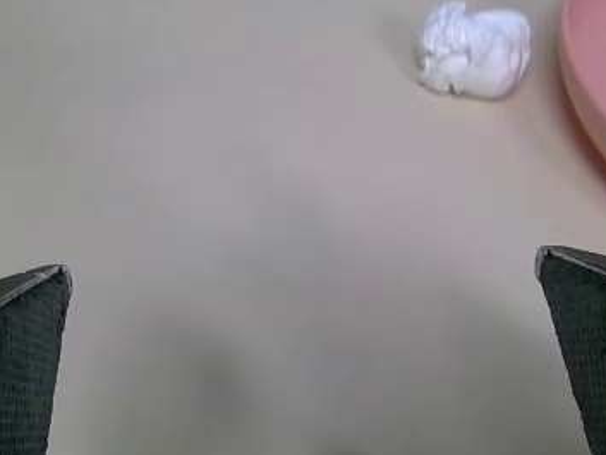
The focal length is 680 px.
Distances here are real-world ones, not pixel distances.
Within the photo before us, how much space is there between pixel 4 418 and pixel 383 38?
0.22 metres

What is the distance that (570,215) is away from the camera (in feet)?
0.70

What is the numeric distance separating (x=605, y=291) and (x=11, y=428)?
73 millimetres

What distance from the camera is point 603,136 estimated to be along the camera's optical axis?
0.699 feet

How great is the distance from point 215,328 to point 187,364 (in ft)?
0.04

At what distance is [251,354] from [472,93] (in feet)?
0.42

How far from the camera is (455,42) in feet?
0.76

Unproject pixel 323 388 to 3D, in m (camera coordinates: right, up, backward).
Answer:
(0.005, -0.038, -0.162)

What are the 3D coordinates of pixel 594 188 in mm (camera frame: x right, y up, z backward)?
(91, 12, -221)

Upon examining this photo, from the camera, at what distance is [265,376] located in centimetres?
16.2

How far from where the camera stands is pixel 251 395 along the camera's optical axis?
0.16 meters

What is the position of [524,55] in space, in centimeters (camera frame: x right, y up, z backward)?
(7.6, 6.0, -24.5)

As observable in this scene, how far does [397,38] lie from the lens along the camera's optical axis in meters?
0.26

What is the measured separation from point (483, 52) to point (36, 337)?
0.19 m

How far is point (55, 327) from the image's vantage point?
0.09 m

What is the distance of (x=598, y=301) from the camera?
0.09 m

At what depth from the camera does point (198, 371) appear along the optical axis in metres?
0.16
